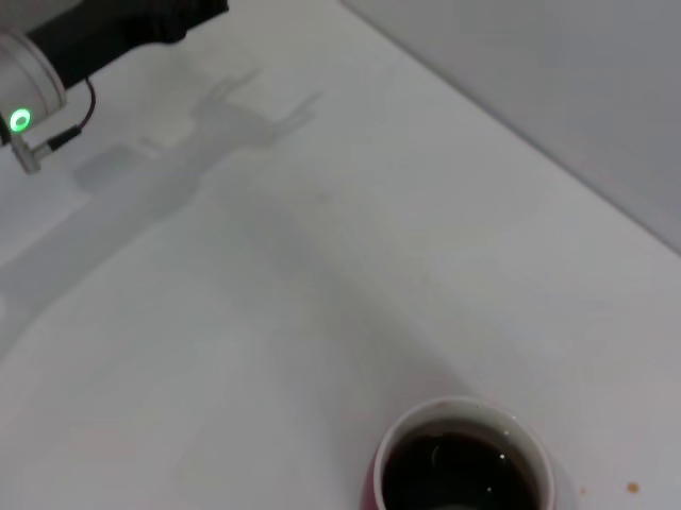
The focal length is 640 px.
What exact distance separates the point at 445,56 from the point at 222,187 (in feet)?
0.717

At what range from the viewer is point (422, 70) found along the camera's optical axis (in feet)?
1.940

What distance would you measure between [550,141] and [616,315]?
0.479ft

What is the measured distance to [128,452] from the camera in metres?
0.378

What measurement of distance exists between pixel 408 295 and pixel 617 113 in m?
0.180

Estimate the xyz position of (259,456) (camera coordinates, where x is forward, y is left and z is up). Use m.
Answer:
(0.374, 0.051, -0.116)

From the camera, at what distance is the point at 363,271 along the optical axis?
1.486 feet

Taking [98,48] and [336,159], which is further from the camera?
[336,159]

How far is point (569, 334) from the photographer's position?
0.419 meters

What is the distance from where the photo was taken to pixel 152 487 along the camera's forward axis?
0.365 metres

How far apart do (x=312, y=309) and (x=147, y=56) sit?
33.4cm

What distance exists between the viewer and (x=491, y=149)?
0.526 metres

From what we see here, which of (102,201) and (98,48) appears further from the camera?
(102,201)

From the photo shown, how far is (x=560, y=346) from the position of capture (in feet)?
1.356

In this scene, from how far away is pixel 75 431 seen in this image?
387 mm

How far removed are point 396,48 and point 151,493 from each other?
44.3cm

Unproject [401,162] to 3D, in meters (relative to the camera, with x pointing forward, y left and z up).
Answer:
(0.520, -0.044, 0.076)

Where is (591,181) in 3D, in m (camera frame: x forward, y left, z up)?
(0.485, -0.182, 0.056)

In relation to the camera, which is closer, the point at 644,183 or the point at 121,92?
the point at 644,183

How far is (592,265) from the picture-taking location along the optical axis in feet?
1.481

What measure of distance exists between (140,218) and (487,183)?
26.7cm
